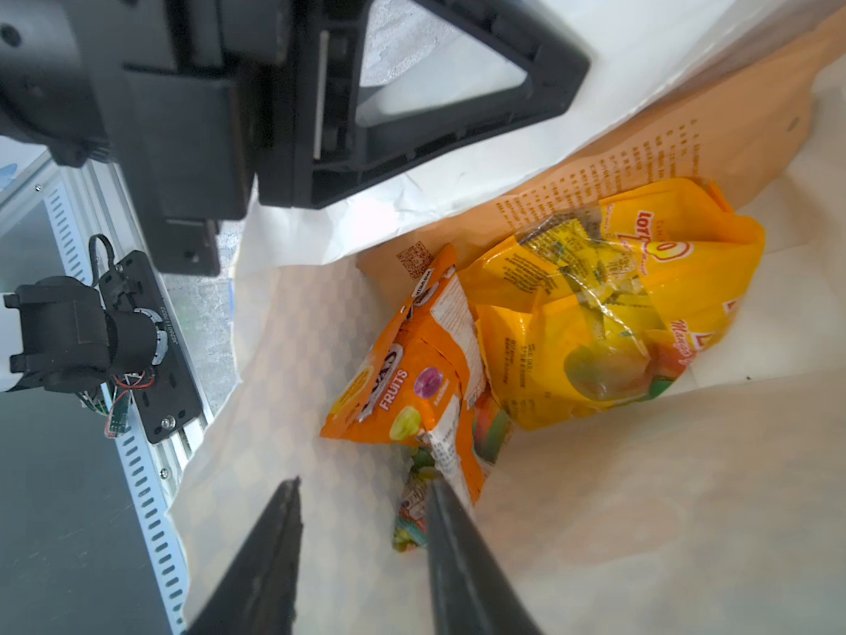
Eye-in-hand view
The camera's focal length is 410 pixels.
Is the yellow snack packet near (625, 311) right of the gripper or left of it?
right
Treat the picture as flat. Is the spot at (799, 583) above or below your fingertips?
Below
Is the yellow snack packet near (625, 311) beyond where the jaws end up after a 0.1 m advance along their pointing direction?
Yes
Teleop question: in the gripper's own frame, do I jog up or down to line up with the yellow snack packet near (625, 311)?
Down
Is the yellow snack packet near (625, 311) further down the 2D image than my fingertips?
No
